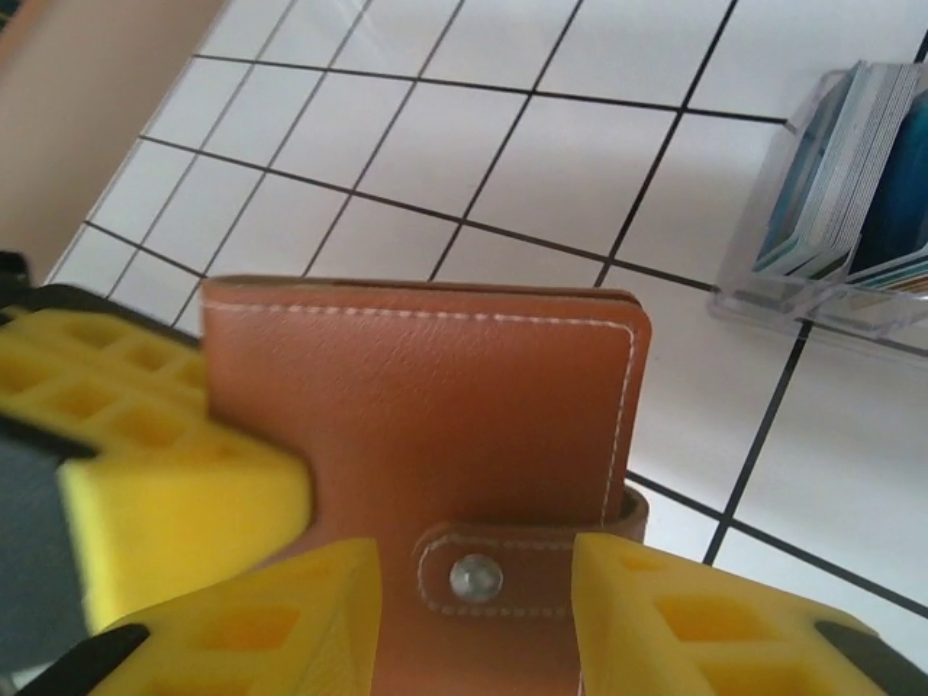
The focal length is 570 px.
Sideways and up-down adjustment to point the claw at the brown card holder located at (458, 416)? Use a full sentence.
To aim the arm at the brown card holder, jog it 0.1 in left and 0.7 in up.
How far does the hand have to reach forward to get level with the brown card holder? Use a full sentence.
Counting only the direction the gripper points, the brown card holder is ahead of the jaw tips by 0.6 in.
